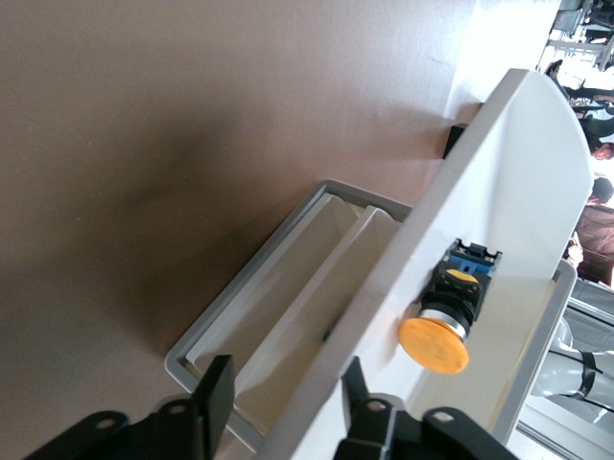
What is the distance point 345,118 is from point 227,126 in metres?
0.193

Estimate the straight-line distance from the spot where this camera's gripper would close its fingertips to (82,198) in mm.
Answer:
193

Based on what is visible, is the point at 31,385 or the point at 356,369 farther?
the point at 31,385

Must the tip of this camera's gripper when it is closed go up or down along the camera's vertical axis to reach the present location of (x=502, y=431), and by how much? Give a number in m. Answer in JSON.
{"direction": "down", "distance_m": 0.087}

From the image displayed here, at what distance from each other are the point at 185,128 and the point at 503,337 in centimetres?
34.4

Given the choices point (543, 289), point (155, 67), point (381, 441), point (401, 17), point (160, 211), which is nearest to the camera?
point (381, 441)

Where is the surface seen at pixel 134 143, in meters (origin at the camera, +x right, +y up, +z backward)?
(-0.127, 0.066, -0.269)

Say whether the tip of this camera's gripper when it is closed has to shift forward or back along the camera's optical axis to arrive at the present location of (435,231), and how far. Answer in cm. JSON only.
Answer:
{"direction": "forward", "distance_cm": 2.5}

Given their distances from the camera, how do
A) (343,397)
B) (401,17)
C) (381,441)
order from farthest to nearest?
1. (401,17)
2. (343,397)
3. (381,441)

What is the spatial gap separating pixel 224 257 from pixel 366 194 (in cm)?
18.0

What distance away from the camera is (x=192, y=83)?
28.7cm

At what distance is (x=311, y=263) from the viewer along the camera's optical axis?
416mm

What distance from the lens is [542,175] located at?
0.978ft

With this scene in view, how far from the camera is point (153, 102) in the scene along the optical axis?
268mm

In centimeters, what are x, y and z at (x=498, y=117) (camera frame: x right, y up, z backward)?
(11.3, 7.0, -22.2)

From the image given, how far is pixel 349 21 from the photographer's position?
405mm

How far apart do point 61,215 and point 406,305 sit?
0.755ft

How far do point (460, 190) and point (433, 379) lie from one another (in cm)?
21.7

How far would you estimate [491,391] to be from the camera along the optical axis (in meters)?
0.327

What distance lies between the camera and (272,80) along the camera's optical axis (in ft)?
1.151

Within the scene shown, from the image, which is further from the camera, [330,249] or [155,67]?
[330,249]

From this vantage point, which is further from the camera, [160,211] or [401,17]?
[401,17]

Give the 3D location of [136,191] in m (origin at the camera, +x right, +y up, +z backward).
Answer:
(-0.133, 0.033, -0.285)

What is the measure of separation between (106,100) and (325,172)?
289 millimetres

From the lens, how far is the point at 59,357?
286 mm

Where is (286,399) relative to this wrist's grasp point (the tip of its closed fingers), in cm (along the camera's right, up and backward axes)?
(-1.2, -9.6, -19.0)

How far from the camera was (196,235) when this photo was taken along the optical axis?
35.0 cm
